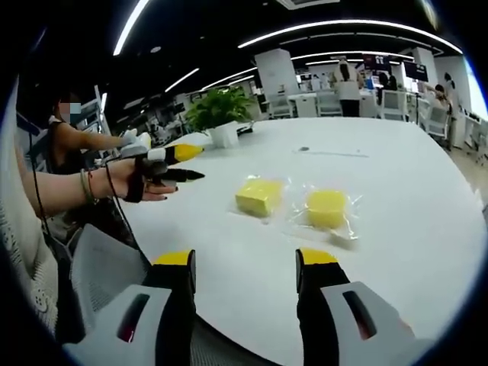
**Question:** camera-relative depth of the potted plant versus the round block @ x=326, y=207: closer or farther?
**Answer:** farther

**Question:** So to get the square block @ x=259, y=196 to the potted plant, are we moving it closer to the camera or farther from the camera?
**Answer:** farther

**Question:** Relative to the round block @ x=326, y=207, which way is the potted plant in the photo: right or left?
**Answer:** left

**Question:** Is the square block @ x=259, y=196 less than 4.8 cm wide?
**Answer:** no

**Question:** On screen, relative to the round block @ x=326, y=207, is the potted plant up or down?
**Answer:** up

